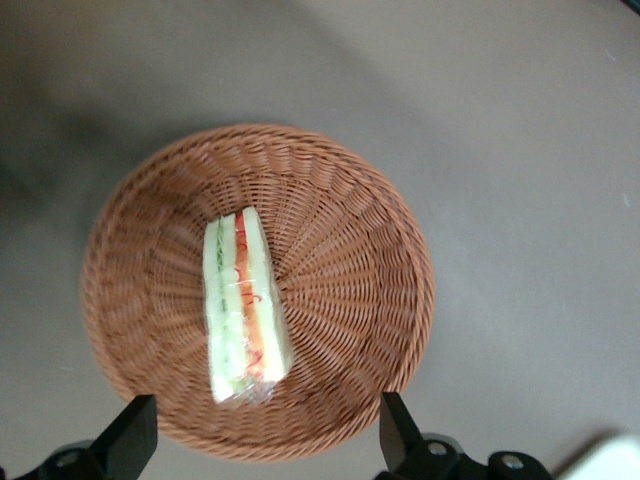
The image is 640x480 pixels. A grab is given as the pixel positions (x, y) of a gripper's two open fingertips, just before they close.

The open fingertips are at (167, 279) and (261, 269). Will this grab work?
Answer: No

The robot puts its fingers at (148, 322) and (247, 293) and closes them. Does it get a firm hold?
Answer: No

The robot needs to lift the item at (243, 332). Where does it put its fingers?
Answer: [[195, 310], [287, 294]]

